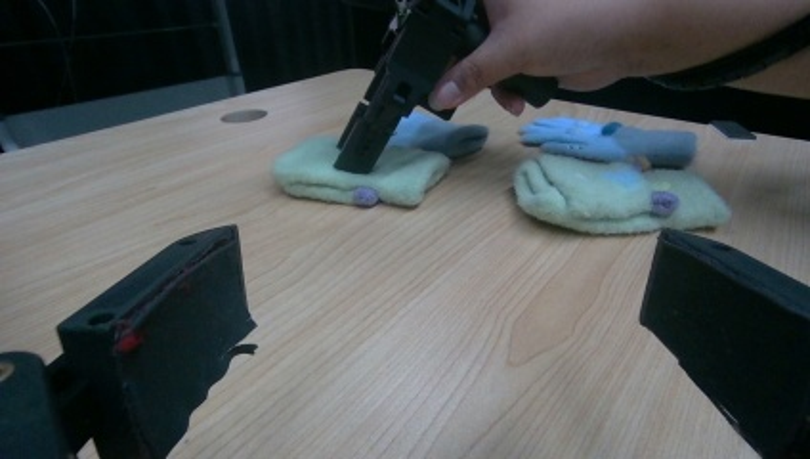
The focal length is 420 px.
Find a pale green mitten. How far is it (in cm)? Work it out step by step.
Pixel: (600, 197)
Endpoints: (515, 187), (728, 211)
Size in the image = sqrt((728 - 515)**2 + (211 - 187)**2) = 214 px
Actual size ~ 12.4 cm
Depth = focal length * actual size / size in the image = 420 * 12.4 / 214 = 24.3 cm
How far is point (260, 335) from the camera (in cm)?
17.9
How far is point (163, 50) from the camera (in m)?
1.47
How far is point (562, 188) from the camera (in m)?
0.24
